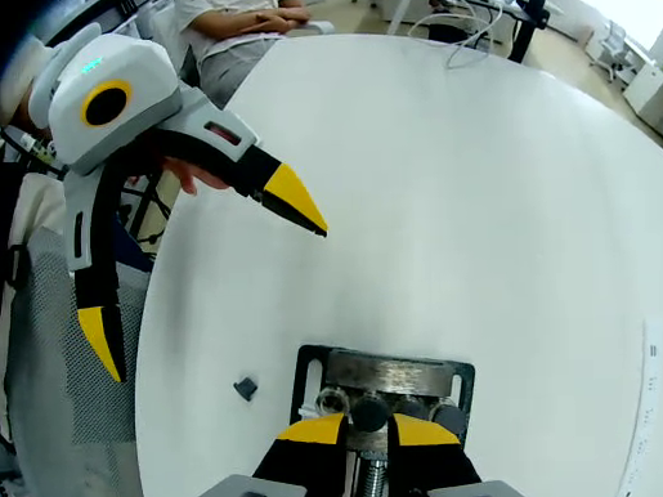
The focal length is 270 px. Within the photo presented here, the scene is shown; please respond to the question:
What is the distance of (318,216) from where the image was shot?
0.163 m

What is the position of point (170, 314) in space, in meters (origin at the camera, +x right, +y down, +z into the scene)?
(-0.160, 0.059, 0.229)

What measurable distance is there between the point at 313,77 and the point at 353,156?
0.176 metres

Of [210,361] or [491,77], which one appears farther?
[491,77]

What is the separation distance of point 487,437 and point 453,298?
0.403 ft

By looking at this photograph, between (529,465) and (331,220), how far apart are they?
29.1 cm

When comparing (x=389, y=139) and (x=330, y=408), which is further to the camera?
(x=389, y=139)

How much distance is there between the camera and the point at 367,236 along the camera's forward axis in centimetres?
23.1

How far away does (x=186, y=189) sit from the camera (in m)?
0.187

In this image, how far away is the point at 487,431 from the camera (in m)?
0.154

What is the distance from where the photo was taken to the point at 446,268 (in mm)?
212

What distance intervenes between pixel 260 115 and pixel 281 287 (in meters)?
0.231

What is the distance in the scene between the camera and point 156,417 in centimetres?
19.2

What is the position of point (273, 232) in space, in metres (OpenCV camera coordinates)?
(-0.053, -0.015, 0.245)

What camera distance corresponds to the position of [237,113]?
1.068 feet

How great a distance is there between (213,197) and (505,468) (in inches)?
15.16

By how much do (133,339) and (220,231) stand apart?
16.9 centimetres

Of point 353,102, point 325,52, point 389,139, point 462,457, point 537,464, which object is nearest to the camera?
point 462,457

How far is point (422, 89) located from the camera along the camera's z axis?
30.6cm

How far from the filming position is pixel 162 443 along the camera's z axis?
181 mm

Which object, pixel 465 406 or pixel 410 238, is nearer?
pixel 465 406

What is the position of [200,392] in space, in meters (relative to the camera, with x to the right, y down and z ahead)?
(-0.121, 0.122, 0.198)

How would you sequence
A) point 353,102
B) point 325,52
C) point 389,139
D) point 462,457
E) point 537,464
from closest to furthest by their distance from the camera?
1. point 462,457
2. point 537,464
3. point 389,139
4. point 353,102
5. point 325,52
